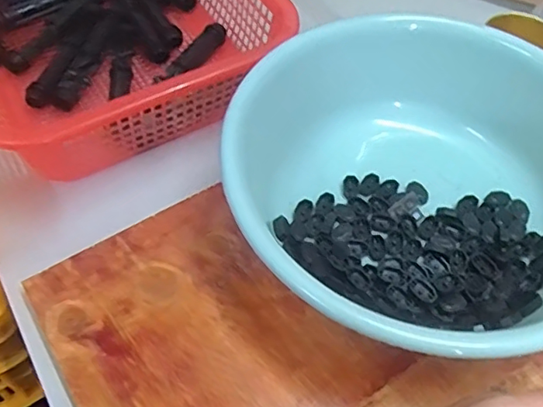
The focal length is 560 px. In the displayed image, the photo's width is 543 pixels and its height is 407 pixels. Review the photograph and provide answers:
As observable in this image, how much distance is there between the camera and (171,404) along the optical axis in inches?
15.50

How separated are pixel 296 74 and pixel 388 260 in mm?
169

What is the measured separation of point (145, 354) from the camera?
414 mm

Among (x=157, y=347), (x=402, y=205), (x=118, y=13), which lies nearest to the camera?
(x=157, y=347)

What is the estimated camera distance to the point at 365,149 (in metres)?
0.504

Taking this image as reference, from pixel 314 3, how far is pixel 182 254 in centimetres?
51.0

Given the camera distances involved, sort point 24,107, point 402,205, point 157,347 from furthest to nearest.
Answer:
point 24,107
point 402,205
point 157,347

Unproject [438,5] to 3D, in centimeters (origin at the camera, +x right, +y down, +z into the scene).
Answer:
(23.4, -27.7, 77.3)

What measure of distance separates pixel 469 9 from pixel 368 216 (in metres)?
0.431

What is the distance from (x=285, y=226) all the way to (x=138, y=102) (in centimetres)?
15.5

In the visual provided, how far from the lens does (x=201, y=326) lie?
0.425 meters

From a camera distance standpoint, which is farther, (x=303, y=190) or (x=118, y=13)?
(x=118, y=13)

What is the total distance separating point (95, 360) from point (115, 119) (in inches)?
7.42

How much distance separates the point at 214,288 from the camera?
44.8 cm

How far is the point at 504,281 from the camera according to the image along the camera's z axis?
437 millimetres

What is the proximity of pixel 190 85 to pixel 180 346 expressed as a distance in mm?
211

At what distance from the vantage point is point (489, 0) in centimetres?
72.6

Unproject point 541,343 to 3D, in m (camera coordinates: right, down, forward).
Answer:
(0.157, 0.081, 0.326)

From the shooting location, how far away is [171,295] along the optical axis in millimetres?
439

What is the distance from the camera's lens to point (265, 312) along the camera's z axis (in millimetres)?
434

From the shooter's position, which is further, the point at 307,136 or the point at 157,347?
the point at 307,136

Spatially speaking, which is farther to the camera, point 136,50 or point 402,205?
point 136,50

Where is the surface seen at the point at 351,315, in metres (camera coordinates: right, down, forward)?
(0.048, 0.067, 0.337)
